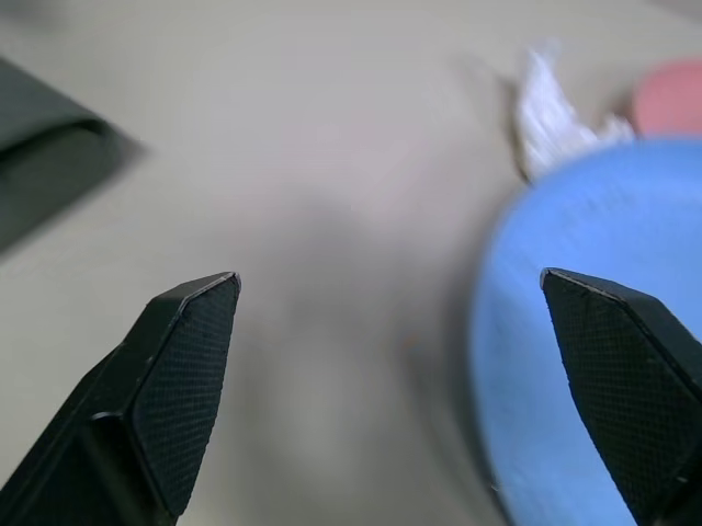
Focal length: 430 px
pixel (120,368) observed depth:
6 cm
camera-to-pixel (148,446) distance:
6 cm
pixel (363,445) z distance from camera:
14 cm
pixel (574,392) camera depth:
9 cm
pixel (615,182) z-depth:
19 cm
